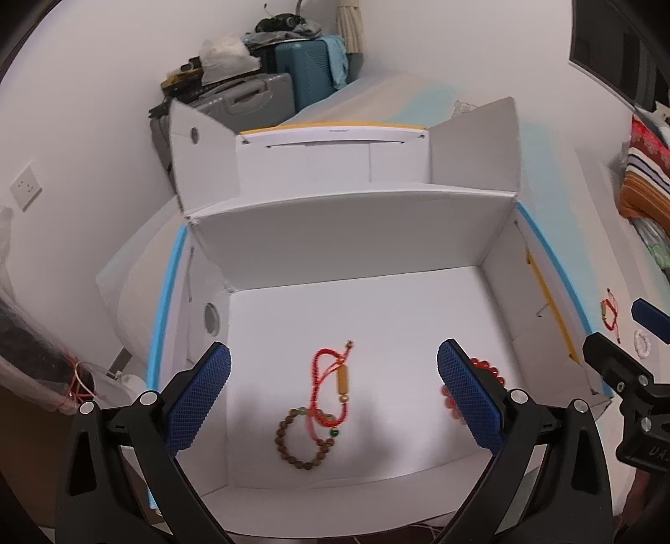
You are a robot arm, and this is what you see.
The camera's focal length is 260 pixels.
What's the z-distance of the white open box near [356, 234] from the camera (cm)? Roughly is fine. 25
Pixel [451, 293] is less than 10 centimetres from camera, true? no
How much distance separates the camera from pixel [374, 483] (cm)? Roughly is fine. 17
Depth to pixel [534, 372], please. (in cm) Roughly is fine. 20
What's the camera depth reading for pixel [501, 380] (cm)? Roughly is fine. 21
Tell me the distance between the camera and pixel [324, 145]. (in cm) Roughly is fine. 39
what depth is pixel [296, 488] at
(in cm) Roughly is fine. 17
